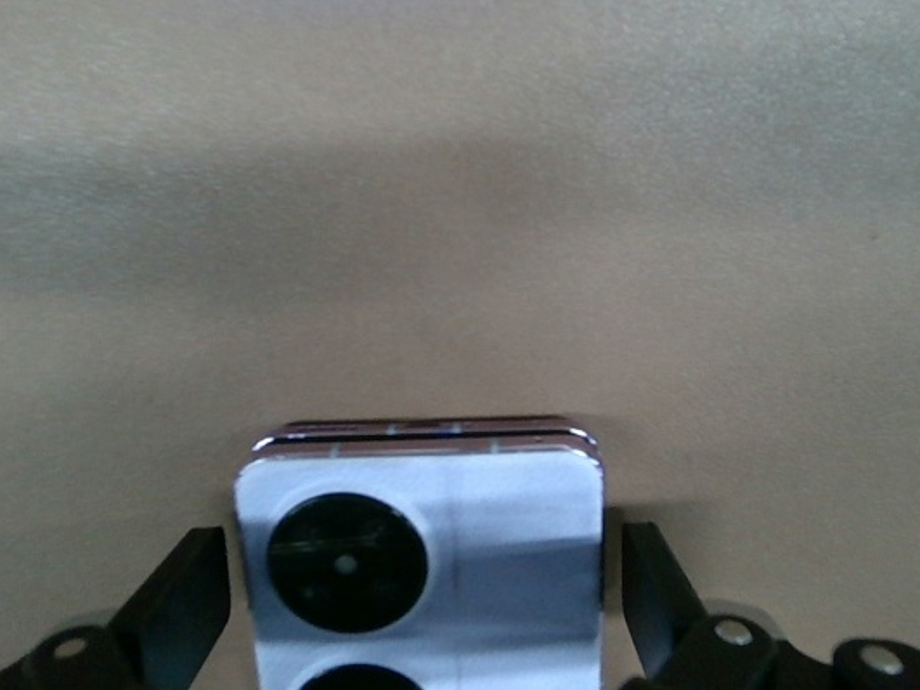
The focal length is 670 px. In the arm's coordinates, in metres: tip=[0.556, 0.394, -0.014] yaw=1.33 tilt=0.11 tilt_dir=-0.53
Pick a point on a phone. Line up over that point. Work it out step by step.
Phone: pixel (418, 559)
Spot straight below the gripper: (426, 536)
Error right in the image ≈ 0.002 m
Error up in the image ≈ 0.014 m (measured in the arm's xy plane; from this camera angle, the point appears below the landing spot)
Image right, in the arm's axes = (cos(yaw), sin(yaw)) = (cos(1.33), sin(1.33)) = (0.238, 0.971)
Image up, in the arm's axes = (-sin(yaw), cos(yaw)) = (-0.971, 0.238)
Move = error right × image right + error up × image up = 0.002 × (0.238, 0.971) + 0.014 × (-0.971, 0.238) = (-0.013, 0.005) m
New position = tip + move = (0.556, 0.394) + (-0.013, 0.005) = (0.543, 0.399) m
Distance to move = √((-0.013)² + 0.005²) = 0.014 m
Lined up already (within 0.02 m)? 0.014 < 0.02, so yes
